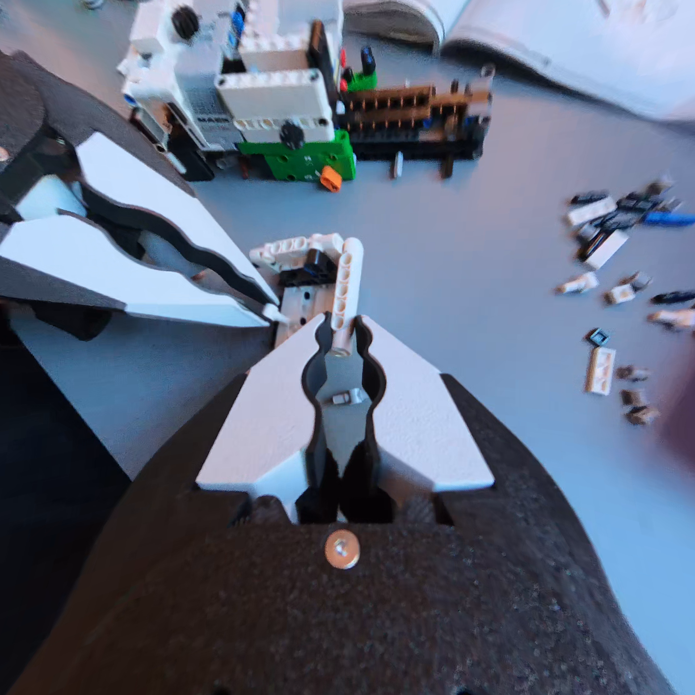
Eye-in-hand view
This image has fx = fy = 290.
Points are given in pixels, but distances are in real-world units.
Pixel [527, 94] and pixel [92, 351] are 34 centimeters apart.
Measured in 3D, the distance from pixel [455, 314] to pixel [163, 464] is 16 centimeters.
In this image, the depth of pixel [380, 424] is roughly 8 centimeters.
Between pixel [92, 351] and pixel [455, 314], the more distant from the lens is pixel [92, 351].
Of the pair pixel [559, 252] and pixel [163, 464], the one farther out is pixel [559, 252].
